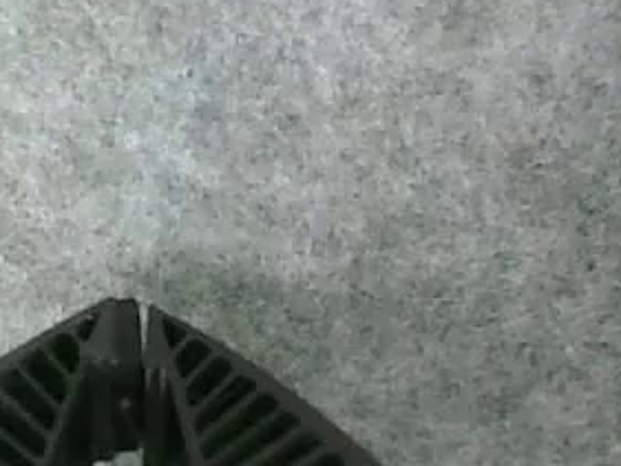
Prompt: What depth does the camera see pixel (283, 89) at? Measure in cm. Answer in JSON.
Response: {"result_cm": 14}

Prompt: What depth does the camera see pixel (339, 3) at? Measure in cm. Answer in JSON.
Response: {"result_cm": 14}

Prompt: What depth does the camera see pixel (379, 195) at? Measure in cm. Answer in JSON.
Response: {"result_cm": 14}

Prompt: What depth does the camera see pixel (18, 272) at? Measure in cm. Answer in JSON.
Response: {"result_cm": 14}

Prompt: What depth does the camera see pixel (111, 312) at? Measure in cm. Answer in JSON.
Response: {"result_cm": 12}

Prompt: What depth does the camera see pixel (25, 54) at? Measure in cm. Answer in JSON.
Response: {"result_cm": 14}

